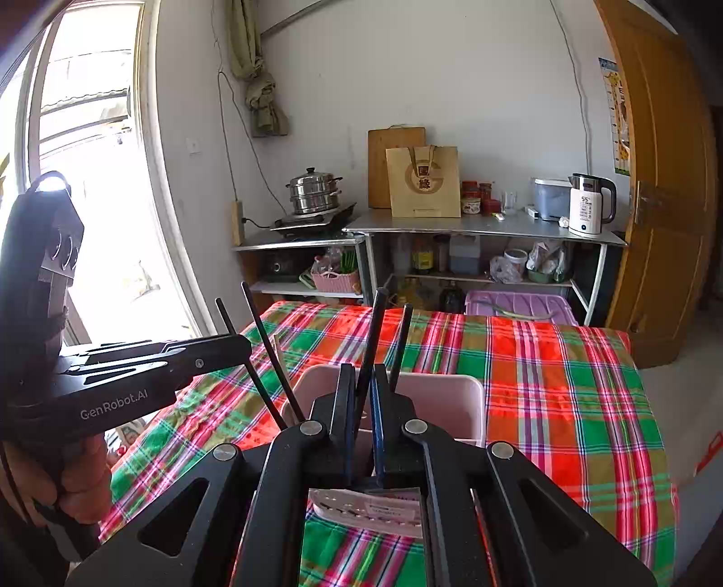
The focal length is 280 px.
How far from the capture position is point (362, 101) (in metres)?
1.207

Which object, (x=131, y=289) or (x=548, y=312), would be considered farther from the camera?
(x=131, y=289)

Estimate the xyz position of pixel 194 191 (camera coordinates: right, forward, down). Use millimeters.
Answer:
(-783, 1071, -529)

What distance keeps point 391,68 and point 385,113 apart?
276mm

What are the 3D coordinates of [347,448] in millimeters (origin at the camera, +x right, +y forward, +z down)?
(-4, 73, 42)

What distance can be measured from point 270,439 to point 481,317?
418mm

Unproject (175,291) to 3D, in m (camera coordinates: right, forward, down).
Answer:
(-0.946, 1.206, -0.064)

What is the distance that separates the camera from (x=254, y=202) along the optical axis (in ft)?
4.677

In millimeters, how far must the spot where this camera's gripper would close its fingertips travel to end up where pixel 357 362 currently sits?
313

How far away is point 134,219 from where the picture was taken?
234.6 centimetres

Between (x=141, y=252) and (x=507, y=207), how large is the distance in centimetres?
399.3

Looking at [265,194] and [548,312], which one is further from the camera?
[265,194]

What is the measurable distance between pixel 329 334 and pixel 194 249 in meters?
1.011

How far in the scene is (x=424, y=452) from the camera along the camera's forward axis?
68 mm

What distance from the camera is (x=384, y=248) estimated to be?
4.324 feet

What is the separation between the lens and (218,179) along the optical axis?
1.177 meters

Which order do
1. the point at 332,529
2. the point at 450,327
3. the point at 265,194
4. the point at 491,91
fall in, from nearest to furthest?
the point at 332,529 → the point at 450,327 → the point at 491,91 → the point at 265,194

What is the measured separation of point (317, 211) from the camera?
1253 mm

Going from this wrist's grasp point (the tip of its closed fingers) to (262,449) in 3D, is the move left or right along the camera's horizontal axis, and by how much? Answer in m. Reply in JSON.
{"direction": "left", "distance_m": 0.030}

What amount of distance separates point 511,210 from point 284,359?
1.215m

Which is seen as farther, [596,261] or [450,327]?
[596,261]

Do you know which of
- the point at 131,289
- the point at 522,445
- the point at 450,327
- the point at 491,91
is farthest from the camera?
the point at 131,289

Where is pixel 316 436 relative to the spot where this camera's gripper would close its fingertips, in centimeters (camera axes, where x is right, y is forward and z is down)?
(-1.4, -5.5, 0.2)

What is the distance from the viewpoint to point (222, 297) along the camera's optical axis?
4.380 ft

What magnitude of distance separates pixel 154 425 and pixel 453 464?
48.2 centimetres

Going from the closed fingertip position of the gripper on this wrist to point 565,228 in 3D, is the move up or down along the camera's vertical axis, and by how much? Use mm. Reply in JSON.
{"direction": "up", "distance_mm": 343}

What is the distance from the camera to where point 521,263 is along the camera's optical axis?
1.195m
